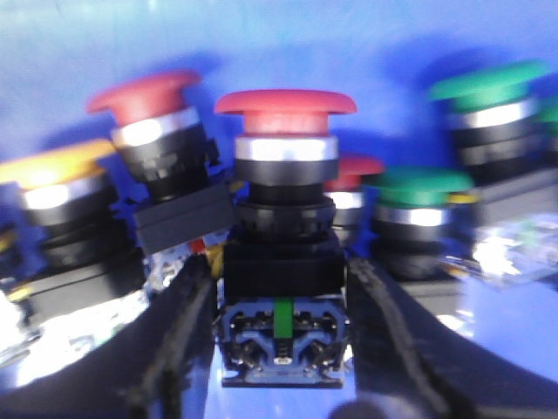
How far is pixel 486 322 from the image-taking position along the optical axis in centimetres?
18.9

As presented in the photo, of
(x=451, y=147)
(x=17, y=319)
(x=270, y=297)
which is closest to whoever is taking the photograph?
(x=270, y=297)

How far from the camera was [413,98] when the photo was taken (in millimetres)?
173

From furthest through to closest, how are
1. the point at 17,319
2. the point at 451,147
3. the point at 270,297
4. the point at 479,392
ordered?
the point at 451,147 → the point at 17,319 → the point at 270,297 → the point at 479,392

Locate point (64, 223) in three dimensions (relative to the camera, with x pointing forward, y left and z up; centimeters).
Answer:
(13.3, 6.6, -1.0)

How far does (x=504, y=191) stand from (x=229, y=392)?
0.433 ft

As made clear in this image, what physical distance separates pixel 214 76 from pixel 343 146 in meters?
0.06

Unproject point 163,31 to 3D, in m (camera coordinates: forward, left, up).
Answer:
(0.155, 0.042, 0.057)

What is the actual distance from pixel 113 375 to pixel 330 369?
0.07m

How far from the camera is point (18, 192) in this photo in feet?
0.43

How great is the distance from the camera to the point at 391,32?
16.8 centimetres

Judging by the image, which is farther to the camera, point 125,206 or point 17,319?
point 125,206

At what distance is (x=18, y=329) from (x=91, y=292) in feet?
0.09

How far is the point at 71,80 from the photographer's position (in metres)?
0.15

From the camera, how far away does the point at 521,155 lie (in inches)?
5.96

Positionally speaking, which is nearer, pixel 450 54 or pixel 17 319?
pixel 17 319

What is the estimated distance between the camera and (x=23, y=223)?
156 millimetres

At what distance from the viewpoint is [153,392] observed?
0.208 feet

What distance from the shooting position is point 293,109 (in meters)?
0.11

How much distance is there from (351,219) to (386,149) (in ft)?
0.14

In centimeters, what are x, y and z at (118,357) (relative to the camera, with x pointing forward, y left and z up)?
(7.0, 2.6, -2.7)

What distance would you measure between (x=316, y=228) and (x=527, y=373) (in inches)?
2.34

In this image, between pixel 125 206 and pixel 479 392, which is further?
pixel 125 206
